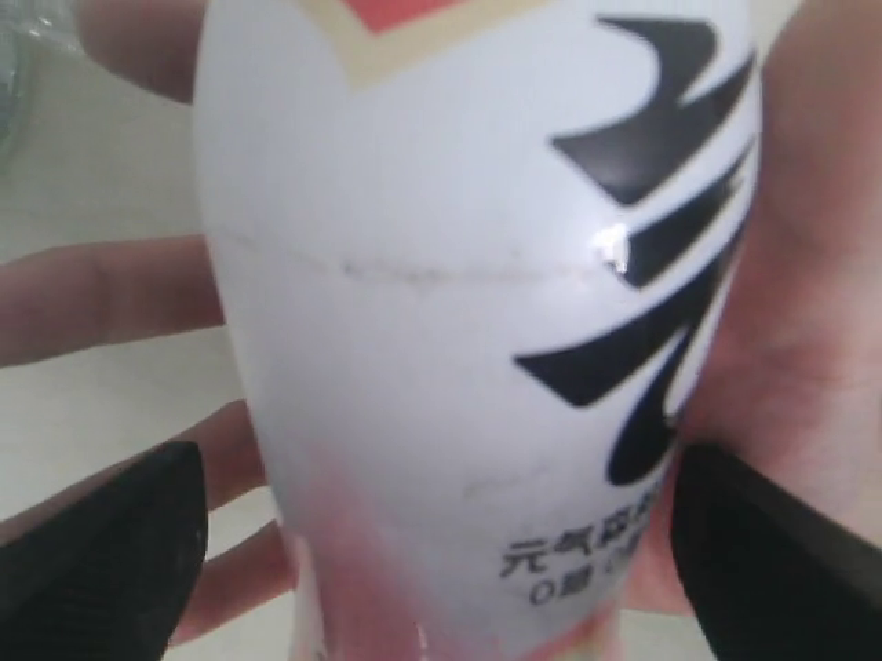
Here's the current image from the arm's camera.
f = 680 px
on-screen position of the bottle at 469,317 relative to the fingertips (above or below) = above
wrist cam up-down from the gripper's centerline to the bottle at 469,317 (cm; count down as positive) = -4.9
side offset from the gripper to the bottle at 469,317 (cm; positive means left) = -0.1
